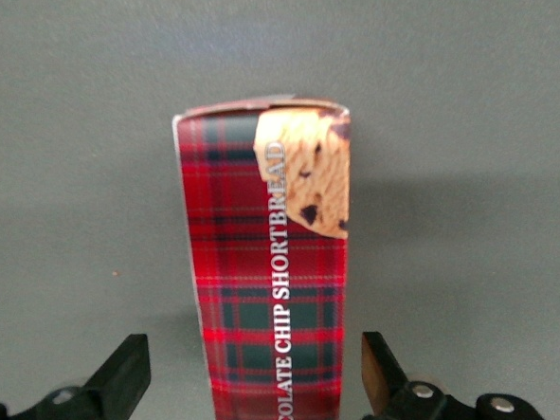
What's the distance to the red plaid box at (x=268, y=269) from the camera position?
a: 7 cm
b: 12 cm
b: 12 cm
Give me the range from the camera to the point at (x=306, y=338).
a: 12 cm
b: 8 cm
a: 12 cm
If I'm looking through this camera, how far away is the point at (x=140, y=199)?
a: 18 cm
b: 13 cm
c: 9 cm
a: 18 cm
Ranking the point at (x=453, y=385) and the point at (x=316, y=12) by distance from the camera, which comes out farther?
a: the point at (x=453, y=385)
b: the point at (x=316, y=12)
a: the point at (x=453, y=385)
